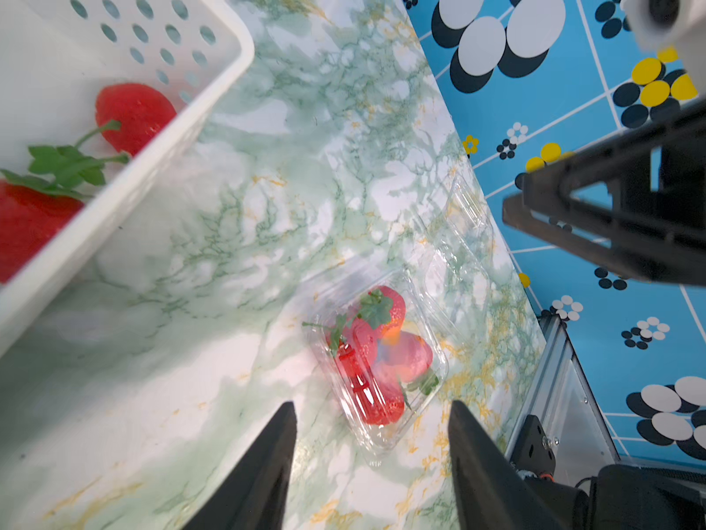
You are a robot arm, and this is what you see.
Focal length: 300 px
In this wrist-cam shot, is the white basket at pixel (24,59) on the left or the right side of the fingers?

Left

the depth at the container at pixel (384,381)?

Around 8.2 inches

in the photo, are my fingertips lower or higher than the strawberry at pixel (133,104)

Lower

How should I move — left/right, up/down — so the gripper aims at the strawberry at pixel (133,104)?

Left by 4.9 inches / up by 3.2 inches

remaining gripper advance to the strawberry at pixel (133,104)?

Around 4.4 inches

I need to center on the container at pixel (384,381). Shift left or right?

Right

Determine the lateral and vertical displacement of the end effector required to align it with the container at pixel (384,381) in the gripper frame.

Right by 0.5 inches / down by 3.2 inches

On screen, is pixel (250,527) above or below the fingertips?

Below

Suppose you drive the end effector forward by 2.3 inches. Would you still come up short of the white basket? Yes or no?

Yes

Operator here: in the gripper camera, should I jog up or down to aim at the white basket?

Up

